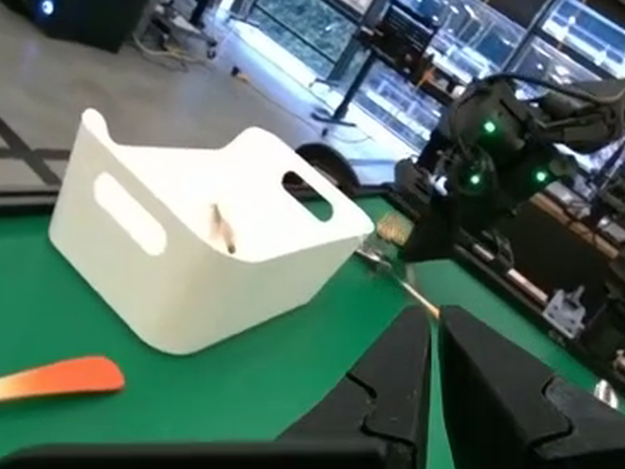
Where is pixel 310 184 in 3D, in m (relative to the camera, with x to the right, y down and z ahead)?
(0.000, -0.043, 0.474)

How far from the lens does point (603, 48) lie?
4.133 meters

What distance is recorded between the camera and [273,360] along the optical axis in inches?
14.84

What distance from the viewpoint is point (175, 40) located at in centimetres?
421.3

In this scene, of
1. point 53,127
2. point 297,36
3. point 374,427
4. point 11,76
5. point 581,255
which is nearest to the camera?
point 374,427

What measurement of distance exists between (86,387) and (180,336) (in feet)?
0.192

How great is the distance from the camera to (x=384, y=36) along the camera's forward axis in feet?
15.218

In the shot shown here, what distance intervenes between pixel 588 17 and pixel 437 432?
4.663 meters

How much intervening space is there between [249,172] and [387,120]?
457.5cm

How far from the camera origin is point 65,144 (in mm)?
2286

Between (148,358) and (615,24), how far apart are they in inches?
187.60

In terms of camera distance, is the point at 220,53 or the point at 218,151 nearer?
the point at 218,151

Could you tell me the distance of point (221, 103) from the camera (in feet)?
12.462

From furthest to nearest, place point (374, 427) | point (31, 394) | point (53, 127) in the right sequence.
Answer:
point (53, 127), point (31, 394), point (374, 427)

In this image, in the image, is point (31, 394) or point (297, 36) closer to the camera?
point (31, 394)

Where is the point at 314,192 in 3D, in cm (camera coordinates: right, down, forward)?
(0.3, -4.0, 53.5)

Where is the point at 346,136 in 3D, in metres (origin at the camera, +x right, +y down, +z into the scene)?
(0.307, -0.844, 4.768)

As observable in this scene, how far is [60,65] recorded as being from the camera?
292.3 cm

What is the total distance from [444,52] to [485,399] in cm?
495.6

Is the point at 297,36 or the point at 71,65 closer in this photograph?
the point at 71,65

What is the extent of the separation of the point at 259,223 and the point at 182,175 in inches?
3.23

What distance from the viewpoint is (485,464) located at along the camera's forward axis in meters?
0.073

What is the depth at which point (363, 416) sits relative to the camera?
0.063 m
